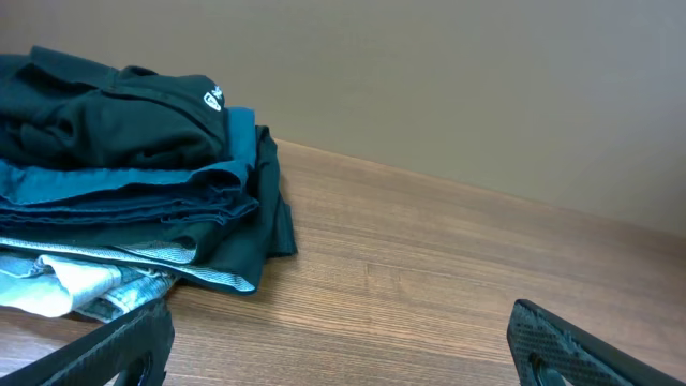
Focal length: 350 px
Robot, how far are your fingertips from the dark garment at x=91, y=116?
11.4 inches
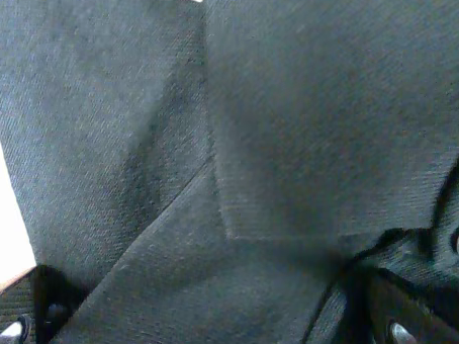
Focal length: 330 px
Robot, how far are your fingertips from the dark garment at x=265, y=130?
1.9 inches
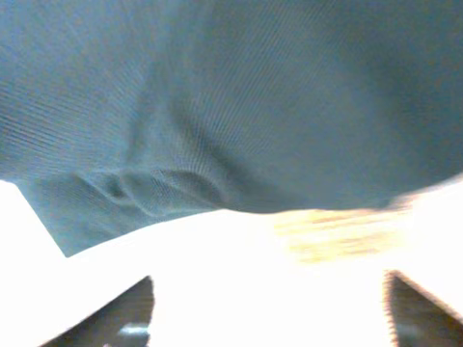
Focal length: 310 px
Robot, how far are your fingertips from the dark garment at x=91, y=102?
4.0 inches
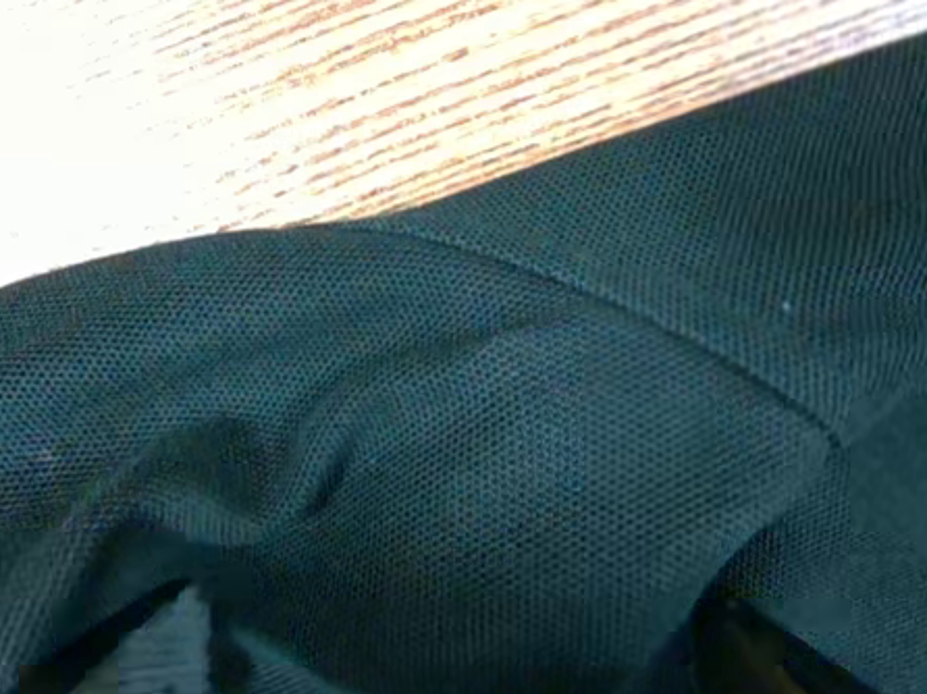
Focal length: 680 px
Robot, how far are your fingertips from the dark garment at x=716, y=360?
2.0 inches
